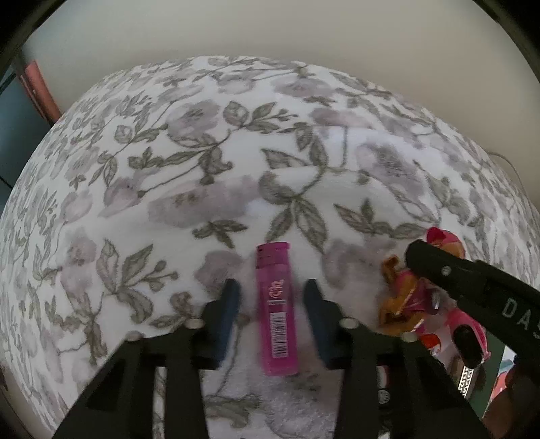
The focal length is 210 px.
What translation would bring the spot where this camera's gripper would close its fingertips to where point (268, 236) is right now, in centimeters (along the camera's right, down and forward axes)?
(0.0, -3.2, 0.8)

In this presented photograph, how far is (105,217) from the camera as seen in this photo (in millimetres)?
139

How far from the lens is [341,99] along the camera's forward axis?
203 mm

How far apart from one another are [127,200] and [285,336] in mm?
166

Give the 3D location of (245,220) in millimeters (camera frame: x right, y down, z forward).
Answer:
(-16, -8, 142)

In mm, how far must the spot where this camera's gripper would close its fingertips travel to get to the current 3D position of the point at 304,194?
69

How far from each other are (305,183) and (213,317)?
108mm

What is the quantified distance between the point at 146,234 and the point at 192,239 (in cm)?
3.7

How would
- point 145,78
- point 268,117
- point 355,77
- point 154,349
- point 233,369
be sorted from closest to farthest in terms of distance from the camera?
point 154,349, point 233,369, point 268,117, point 355,77, point 145,78

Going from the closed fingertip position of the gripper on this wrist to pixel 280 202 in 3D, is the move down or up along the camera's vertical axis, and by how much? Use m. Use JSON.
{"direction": "up", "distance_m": 0.055}

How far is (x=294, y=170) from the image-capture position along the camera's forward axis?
0.145 meters

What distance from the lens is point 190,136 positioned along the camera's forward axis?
0.178 m

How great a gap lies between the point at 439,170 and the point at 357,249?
0.155m

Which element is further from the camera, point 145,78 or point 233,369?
point 145,78

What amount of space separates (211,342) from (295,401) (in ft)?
0.257

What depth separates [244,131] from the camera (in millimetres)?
178

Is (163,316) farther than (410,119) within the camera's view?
No

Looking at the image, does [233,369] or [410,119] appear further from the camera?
[410,119]

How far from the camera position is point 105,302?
11.6 cm

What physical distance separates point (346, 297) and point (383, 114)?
21.9 centimetres

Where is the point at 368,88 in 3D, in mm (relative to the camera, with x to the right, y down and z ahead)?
(142, -205, 219)

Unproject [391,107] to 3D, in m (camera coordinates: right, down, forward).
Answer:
(0.163, -0.166, 0.204)

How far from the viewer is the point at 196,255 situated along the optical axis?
13.3cm

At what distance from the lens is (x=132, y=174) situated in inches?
6.41

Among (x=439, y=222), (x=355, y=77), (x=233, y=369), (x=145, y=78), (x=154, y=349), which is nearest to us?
(x=154, y=349)

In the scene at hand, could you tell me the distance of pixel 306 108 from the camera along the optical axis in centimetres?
19.3

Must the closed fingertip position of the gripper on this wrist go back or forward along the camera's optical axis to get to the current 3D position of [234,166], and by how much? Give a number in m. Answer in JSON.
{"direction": "forward", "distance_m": 0.031}
